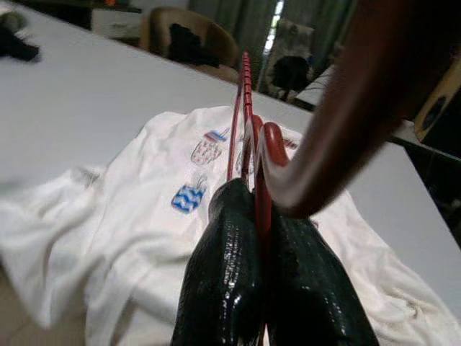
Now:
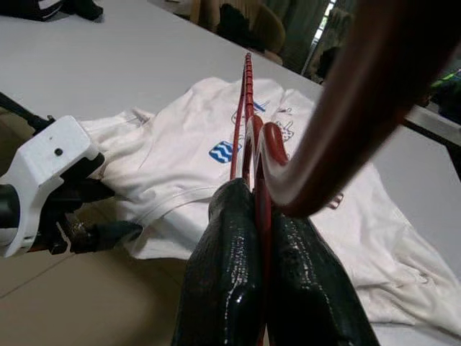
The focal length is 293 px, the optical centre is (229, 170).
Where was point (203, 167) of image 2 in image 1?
[166, 222]
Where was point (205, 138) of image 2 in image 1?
[165, 186]
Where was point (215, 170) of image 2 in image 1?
[179, 223]
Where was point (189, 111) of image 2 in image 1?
[144, 156]
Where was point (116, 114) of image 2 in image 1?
[59, 175]
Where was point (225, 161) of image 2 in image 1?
[189, 211]
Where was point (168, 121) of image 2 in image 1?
[121, 173]
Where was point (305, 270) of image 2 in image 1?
on the gripper
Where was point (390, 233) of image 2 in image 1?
[371, 263]
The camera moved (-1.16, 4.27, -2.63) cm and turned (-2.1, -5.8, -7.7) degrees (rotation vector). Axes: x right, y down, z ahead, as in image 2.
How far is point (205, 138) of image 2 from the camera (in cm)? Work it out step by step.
Match in image 1: (165, 186)
Lens distortion: small
Corrected for the turn = (165, 186) rotated by (2.1, 5.8, 7.7) degrees = (195, 168)
Disparity in y = 168 − 138 = 30 px
Pixels from centre = 168 − 170 = -2 px
Depth = (focal length × move down − pixels from centre × move ahead) ÷ disparity = (293 × 4.27 − (-2) × (-2.63)) ÷ 30 = (1251.11 − 5.26) ÷ 30 = 1245.85 ÷ 30 = 41.5 cm
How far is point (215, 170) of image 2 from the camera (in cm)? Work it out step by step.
Match in image 1: (179, 223)
Lens distortion: small
Corrected for the turn = (179, 223) rotated by (2.1, 5.8, 7.7) degrees = (203, 206)
Disparity in y = 206 − 170 = 36 px
Pixels from centre = 206 − 170 = 36 px
Depth = (focal length × move down − pixels from centre × move ahead) ÷ disparity = (293 × 4.27 − 36 × (-2.63)) ÷ 36 = (1251.11 − (-94.68)) ÷ 36 = 1345.79 ÷ 36 = 37.4 cm
